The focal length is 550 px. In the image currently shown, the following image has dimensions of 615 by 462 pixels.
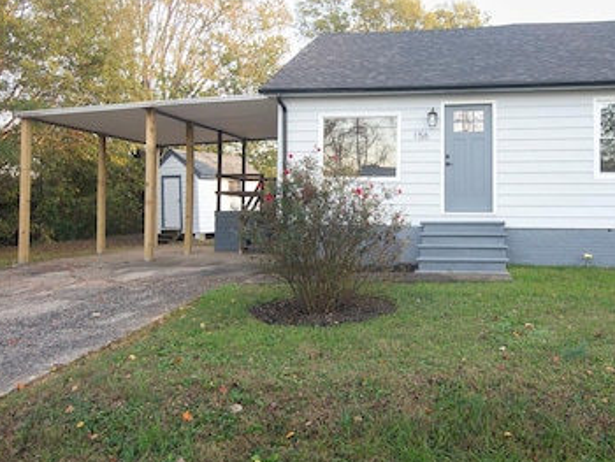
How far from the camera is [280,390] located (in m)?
3.99

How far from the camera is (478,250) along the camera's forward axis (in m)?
8.85

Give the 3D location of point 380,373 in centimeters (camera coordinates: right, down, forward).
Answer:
(55, 105, 411)

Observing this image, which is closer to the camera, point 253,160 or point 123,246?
point 123,246

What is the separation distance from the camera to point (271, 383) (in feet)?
13.4

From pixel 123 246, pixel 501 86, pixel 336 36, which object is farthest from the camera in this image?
pixel 123 246

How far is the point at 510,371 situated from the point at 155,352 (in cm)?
296

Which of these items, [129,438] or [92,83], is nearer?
[129,438]

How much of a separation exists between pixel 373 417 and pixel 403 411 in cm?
20

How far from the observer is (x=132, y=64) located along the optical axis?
17.7 m

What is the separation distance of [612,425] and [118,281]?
25.0ft

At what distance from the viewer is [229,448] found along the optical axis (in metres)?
3.55

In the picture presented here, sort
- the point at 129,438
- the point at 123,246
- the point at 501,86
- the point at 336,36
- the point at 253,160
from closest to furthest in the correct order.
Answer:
the point at 129,438 → the point at 501,86 → the point at 336,36 → the point at 123,246 → the point at 253,160

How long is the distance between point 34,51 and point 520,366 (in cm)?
1287

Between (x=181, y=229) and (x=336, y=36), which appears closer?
(x=336, y=36)

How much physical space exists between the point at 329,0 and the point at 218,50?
9941 mm

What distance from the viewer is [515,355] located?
4296 mm

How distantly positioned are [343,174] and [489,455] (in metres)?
3.46

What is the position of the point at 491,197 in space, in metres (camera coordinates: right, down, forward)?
(3.26, -0.59, 9.47)

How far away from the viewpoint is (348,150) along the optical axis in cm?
998

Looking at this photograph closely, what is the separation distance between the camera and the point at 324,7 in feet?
89.2

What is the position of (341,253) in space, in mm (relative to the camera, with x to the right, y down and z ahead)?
(369, 226, 5668)

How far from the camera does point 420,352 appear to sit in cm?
451
